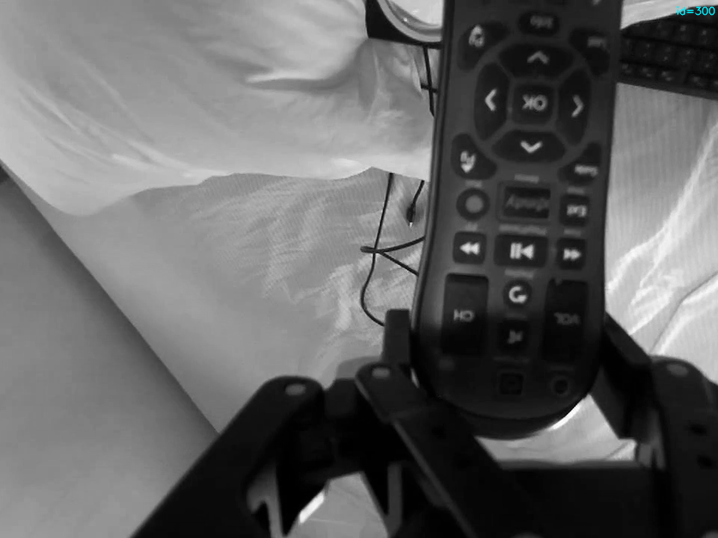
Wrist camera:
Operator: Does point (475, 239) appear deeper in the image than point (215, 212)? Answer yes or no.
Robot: No.
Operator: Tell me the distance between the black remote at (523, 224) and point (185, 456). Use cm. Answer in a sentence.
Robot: The actual distance between the black remote at (523, 224) and point (185, 456) is close to 134.9 cm.
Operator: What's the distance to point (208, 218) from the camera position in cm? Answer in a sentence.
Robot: The depth of point (208, 218) is 90.8 cm.
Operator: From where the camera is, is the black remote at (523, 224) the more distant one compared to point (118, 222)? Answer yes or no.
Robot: No.
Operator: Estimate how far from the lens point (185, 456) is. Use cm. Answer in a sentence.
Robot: In camera coordinates, point (185, 456) has a depth of 132.3 cm.
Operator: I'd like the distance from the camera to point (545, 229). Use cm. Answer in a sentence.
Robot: Point (545, 229) appears at a camera distance of 13.3 cm.
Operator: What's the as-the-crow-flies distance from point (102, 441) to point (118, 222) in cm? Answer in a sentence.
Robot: The real-world distance between point (102, 441) and point (118, 222) is approximately 50.2 cm.
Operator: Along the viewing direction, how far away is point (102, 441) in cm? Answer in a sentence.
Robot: From where the picture was taken, point (102, 441) is about 119.8 cm away.
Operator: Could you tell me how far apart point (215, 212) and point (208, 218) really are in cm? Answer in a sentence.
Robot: Point (215, 212) and point (208, 218) are 2.2 cm apart.
